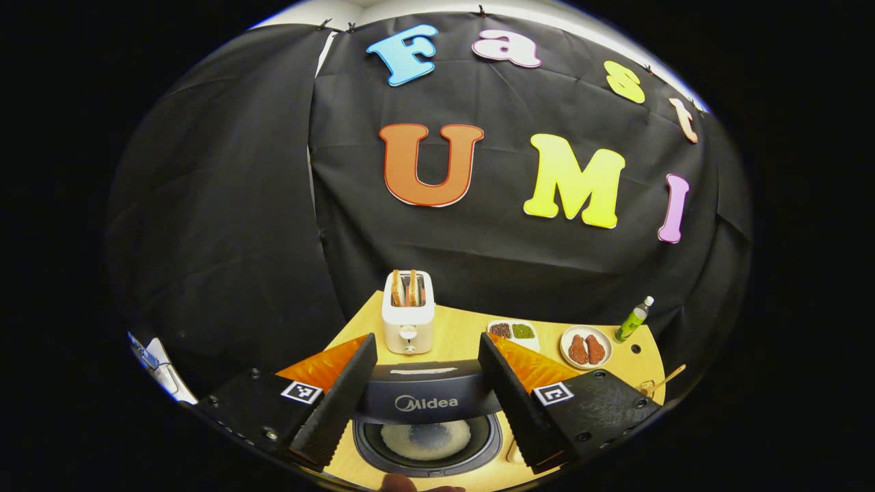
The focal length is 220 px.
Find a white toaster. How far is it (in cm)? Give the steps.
Location: (409, 312)
Opposite edges: (381, 312), (435, 312)
Size in pixels = 435 − 381 = 54 px
True size ≈ 11.1 cm
Depth = focal length × true size / size in pixels = 220 × 11.1 / 54 = 45.2 cm
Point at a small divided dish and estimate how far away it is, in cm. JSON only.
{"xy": [512, 331], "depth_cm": 55.6}
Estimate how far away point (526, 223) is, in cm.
61.3
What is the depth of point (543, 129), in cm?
48.7
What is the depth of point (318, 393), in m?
0.06
